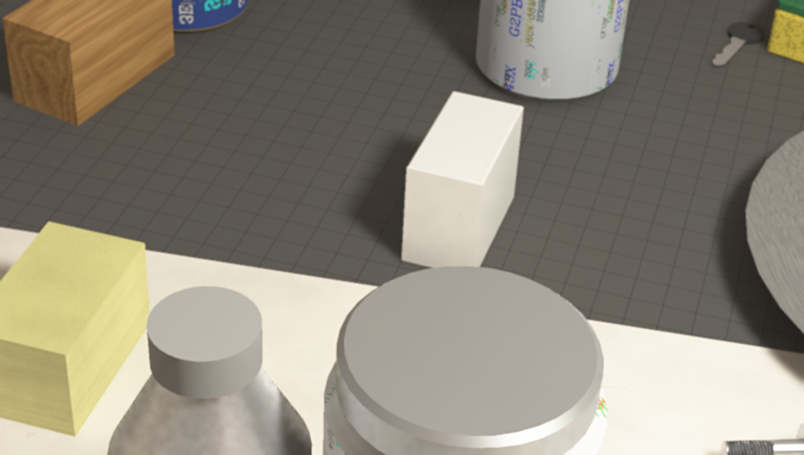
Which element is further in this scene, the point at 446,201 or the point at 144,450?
the point at 446,201

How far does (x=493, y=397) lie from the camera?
15.31 inches

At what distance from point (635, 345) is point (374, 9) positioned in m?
0.293

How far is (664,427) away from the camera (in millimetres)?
596

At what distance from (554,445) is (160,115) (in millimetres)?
415

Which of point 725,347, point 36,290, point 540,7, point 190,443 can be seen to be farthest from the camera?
point 540,7

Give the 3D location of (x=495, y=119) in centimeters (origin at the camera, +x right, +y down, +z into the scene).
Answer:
(4.1, -4.7, 67.1)

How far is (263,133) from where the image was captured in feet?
2.447

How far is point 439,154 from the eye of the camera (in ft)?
2.126

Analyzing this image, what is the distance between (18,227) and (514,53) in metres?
0.255

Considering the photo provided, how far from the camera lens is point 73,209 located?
0.691m

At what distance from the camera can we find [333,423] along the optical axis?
40.6cm

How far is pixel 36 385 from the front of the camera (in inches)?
22.36

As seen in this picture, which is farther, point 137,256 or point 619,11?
point 619,11

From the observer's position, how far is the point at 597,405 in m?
0.405

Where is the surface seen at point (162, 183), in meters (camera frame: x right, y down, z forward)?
(-0.111, -0.020, 0.710)

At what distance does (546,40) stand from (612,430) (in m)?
0.232
